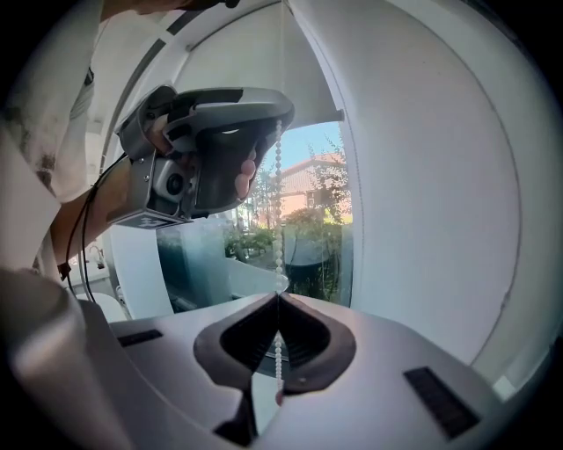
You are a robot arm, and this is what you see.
<question>Report the depth value at the surface at (244,111).</question>
<answer>About 9.5 cm</answer>
<question>How much farther from the viewer is the surface at (205,160) than the surface at (223,117)?</question>
<answer>About 2.2 cm</answer>
<question>How far is the surface at (223,117) to the surface at (161,175)?</question>
<answer>About 7.9 cm</answer>
<question>Would you say the surface at (221,179) sits under 5.3 cm away from the camera? Yes or no?</question>
<answer>No</answer>
<question>What's the 3D distance the surface at (244,111) to the surface at (201,163)?</question>
<answer>About 6.5 cm</answer>
<question>Can you tell how far the surface at (161,175) is from the camera?</question>
<answer>About 9.5 cm</answer>
<question>If I drew a straight line from the surface at (205,160) to the surface at (208,199), how long would it be?</question>
<answer>About 4.1 cm</answer>
<question>Depth to the surface at (208,199), please.</question>
<answer>About 12.4 cm</answer>
